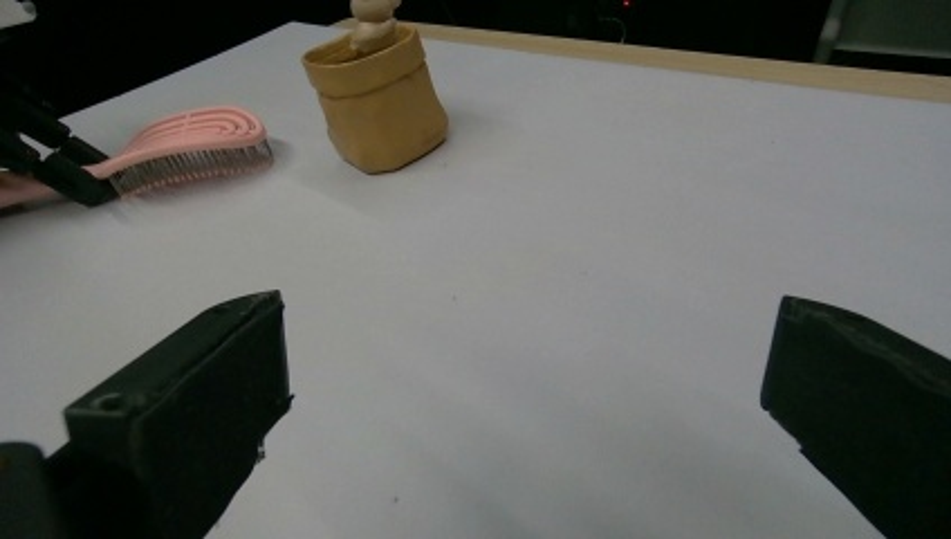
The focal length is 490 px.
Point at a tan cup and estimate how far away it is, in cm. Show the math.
Position in the image: (384, 113)
Edge pixels: (362, 55), (402, 164)
Size in pixels = √((402 - 362)² + (164 - 55)²) = 116 px
Actual size ≈ 7.3 cm
Depth = focal length · actual size / size in pixels = 490 · 7.3 / 116 = 30.8 cm
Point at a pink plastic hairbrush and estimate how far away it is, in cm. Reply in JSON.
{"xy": [207, 142], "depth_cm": 34.9}
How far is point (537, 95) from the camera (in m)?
0.395
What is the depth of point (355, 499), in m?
0.175
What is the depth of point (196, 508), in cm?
6.3
